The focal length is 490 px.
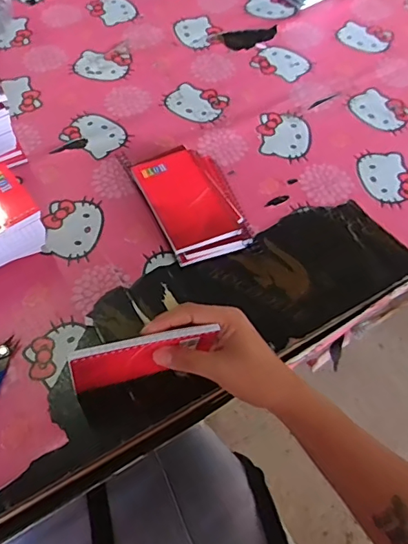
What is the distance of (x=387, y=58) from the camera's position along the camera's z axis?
813 mm

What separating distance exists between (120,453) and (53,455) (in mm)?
62

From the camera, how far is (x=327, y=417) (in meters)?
0.457

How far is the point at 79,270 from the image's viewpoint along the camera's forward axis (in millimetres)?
540

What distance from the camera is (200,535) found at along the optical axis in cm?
59.3

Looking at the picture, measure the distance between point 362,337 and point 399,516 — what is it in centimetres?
119.6

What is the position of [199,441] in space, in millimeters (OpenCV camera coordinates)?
(-12, 231, 695)

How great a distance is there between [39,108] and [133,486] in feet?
1.728

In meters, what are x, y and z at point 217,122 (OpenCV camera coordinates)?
(0.015, -0.212, 0.684)

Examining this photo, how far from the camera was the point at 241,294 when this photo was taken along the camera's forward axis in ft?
1.843

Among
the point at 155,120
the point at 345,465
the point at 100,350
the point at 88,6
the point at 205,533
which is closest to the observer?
the point at 100,350

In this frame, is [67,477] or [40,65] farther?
[40,65]

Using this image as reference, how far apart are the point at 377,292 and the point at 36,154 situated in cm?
45.2

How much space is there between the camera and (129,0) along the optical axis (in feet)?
2.641

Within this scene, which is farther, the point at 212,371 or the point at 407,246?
the point at 407,246

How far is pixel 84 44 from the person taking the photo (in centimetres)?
73.8

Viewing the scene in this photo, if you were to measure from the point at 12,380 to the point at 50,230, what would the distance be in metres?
0.182

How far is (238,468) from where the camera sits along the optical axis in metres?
0.678

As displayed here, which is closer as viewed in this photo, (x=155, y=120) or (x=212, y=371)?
(x=212, y=371)

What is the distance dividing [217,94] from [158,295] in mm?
346

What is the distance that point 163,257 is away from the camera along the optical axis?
1.846ft

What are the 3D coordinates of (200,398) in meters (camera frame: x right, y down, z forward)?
(-0.008, 0.125, 0.501)

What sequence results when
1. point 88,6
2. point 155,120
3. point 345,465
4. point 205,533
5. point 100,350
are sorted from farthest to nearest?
1. point 88,6
2. point 155,120
3. point 205,533
4. point 345,465
5. point 100,350
